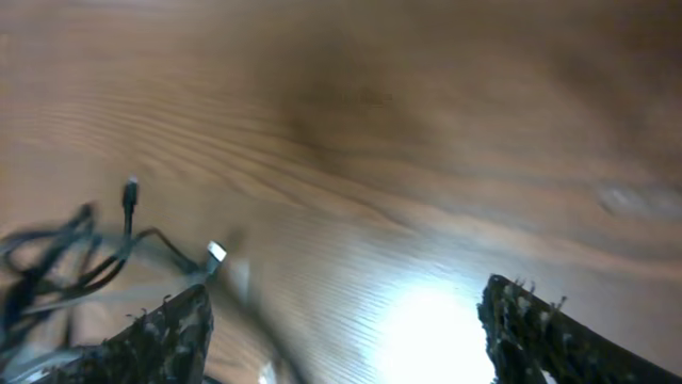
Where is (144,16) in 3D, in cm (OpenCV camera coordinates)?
(-23.8, -21.4, 42.1)

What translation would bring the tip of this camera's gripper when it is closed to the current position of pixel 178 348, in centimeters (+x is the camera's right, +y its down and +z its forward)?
(-3.6, 0.1, -1.6)

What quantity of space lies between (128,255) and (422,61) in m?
0.460

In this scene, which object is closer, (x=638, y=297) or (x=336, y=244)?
(x=638, y=297)

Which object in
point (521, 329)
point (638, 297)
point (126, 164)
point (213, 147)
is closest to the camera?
point (521, 329)

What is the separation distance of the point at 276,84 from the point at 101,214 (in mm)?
385

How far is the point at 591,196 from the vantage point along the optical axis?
19.0 centimetres

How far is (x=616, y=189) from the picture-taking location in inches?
7.23

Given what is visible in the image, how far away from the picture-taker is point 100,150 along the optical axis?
0.505m

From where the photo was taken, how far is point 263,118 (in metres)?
0.321

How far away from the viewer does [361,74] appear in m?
0.263

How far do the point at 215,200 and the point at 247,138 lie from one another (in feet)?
0.263

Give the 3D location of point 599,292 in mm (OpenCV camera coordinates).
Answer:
(145, 57, 190)

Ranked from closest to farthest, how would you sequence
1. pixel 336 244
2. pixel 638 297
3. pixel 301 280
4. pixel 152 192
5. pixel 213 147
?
1. pixel 638 297
2. pixel 336 244
3. pixel 301 280
4. pixel 213 147
5. pixel 152 192

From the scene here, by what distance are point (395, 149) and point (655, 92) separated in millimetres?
144

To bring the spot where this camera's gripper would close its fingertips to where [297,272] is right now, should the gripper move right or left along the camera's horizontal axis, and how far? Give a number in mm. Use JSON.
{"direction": "left", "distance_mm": 35}

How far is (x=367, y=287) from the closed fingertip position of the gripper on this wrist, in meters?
0.183

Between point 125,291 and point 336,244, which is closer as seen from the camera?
point 336,244

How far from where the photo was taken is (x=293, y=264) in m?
0.311

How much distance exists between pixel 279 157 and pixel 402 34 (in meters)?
0.144

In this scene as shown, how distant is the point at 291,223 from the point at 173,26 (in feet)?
0.898

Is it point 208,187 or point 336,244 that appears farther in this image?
point 208,187

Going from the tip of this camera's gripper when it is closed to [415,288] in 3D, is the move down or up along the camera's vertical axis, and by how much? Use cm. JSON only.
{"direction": "down", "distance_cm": 3.6}

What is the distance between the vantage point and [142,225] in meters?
0.451

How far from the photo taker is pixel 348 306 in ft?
0.923

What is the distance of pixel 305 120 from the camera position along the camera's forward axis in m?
0.295

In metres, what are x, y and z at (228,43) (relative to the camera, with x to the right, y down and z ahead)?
(-0.108, -0.146, 0.342)
